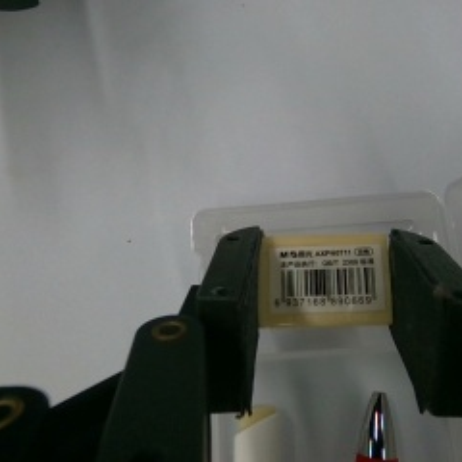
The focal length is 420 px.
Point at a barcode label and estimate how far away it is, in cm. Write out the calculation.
Position in the image: (328, 280)
Edges: (268, 280), (382, 277)
Span in the image = √((382 − 268)² + (280 − 277)²) = 114 px
Physical span ≈ 2.4 cm
Depth = focal length × physical span ÷ span in the image = 420 × 2.4 ÷ 114 = 8.8 cm
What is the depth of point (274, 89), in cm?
15.9
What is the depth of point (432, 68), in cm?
15.7
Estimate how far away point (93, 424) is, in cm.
6.1
